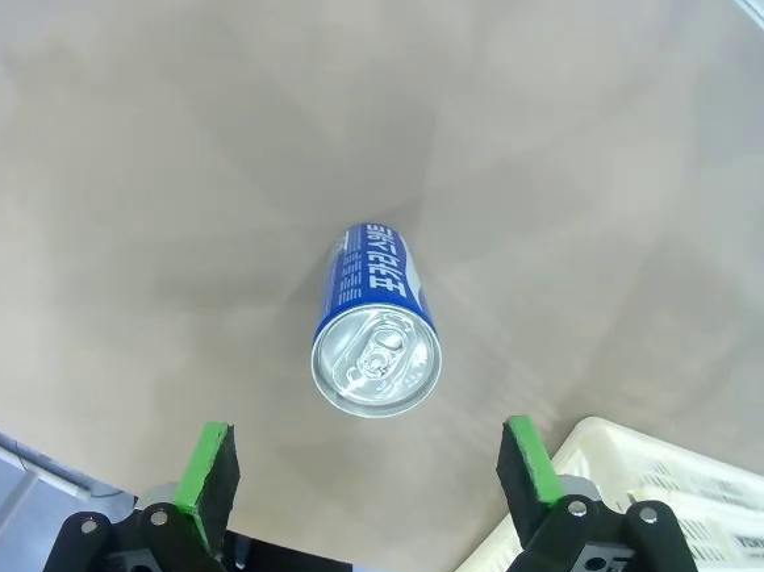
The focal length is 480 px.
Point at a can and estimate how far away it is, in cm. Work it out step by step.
Pixel: (376, 357)
Edge pixels: (321, 319), (431, 319)
Size in the image = 431 - 321 = 110 px
Physical size: about 4.3 cm
Distance from the camera = focal length * physical size / size in the image = 480 * 4.3 / 110 = 18.8 cm
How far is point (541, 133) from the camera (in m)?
0.27
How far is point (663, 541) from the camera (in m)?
0.07
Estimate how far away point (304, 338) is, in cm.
32.9
